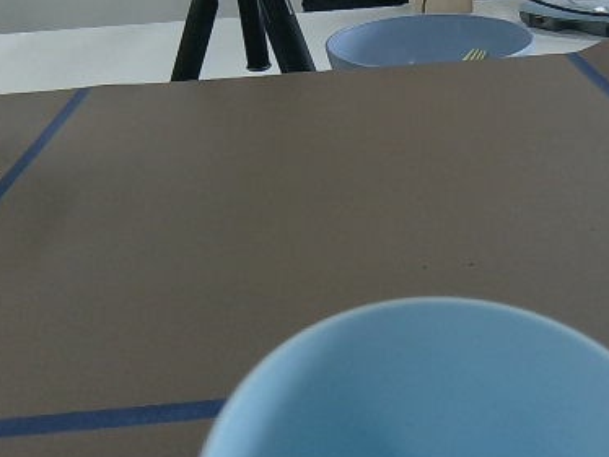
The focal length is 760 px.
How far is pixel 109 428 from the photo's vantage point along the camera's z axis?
278 mm

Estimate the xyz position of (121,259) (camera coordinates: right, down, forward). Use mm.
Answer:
(-90, 15, 385)

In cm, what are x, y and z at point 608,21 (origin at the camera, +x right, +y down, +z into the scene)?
(40.9, -28.0, 98.7)

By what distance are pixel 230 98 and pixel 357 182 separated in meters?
0.189

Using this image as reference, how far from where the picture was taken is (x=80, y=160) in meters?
0.504

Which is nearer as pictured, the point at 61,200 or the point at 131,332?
the point at 131,332

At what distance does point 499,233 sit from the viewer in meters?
0.369

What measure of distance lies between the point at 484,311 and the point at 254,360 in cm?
15.7

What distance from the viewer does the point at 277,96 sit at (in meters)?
0.581

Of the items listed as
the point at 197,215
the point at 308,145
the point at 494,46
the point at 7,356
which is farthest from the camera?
the point at 494,46

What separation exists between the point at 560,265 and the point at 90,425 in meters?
0.208

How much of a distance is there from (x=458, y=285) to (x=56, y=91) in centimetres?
42.7

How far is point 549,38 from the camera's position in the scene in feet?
3.374

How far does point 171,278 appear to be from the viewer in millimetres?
363

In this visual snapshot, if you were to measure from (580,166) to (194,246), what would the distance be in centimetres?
22.1

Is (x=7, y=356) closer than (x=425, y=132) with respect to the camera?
Yes

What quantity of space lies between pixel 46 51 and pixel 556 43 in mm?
751

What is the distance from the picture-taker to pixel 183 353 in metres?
0.311

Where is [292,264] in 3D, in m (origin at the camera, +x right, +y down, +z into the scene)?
(-0.006, 0.017, 0.363)

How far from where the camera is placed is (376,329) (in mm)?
164

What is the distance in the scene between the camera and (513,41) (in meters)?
0.721

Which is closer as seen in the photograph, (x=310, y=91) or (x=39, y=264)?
(x=39, y=264)

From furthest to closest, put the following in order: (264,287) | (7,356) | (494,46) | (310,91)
(494,46) → (310,91) → (264,287) → (7,356)
